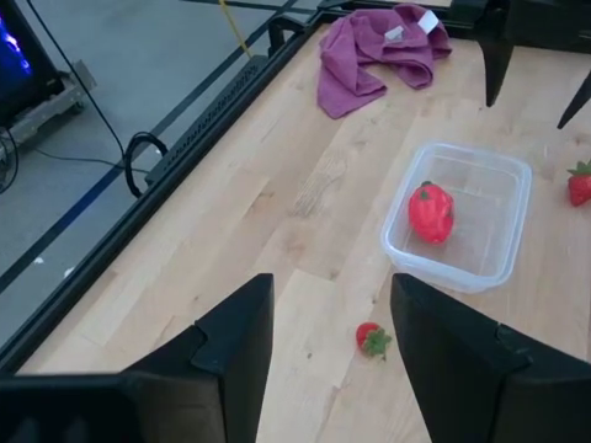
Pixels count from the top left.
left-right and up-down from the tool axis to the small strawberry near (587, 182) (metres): 0.30 to the right and 0.05 down
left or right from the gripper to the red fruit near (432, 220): right
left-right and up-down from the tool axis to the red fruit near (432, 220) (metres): 0.12 to the right and 0.08 down
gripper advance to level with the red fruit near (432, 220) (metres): 0.28
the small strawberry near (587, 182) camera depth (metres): 0.43
